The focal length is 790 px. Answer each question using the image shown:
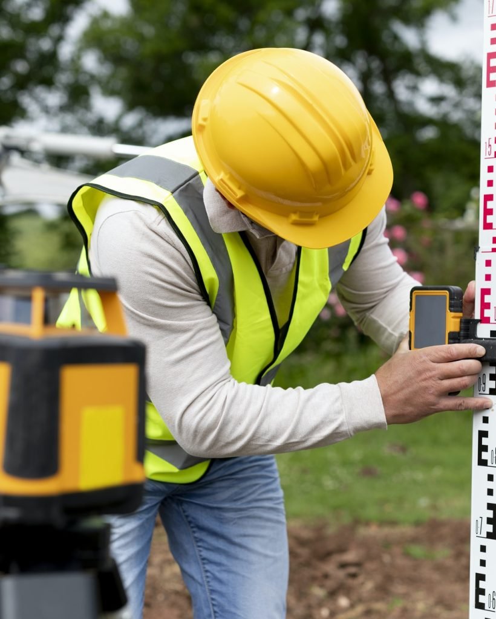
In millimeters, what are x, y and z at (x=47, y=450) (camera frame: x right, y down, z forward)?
(-219, 154, 865)

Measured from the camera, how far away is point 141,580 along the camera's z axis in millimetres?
2246

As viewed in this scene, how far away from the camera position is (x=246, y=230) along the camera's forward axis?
6.53 ft

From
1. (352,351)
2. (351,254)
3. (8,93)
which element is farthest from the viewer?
(8,93)

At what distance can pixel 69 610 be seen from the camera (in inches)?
34.9

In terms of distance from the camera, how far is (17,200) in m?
5.39

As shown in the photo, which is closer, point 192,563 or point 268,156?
point 268,156

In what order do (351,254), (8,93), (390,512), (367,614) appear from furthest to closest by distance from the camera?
(8,93) → (390,512) → (367,614) → (351,254)

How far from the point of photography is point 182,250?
6.15ft

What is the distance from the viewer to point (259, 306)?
2057 millimetres

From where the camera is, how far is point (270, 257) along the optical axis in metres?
2.08

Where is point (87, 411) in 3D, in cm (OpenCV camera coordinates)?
(-18, 12, 89)

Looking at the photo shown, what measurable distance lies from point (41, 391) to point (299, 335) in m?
1.44

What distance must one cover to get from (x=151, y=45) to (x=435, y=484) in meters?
12.7

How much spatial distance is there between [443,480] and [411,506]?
545 mm

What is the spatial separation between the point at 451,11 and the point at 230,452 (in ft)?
54.8

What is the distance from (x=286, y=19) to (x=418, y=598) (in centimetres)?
1353

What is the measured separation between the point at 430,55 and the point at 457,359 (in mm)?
17034

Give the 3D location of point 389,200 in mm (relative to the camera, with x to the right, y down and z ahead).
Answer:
(1482, -1140, 8266)

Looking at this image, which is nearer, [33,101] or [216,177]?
[216,177]

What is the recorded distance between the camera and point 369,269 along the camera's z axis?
2.40m

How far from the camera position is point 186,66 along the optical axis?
16469mm

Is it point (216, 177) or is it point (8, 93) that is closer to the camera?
point (216, 177)
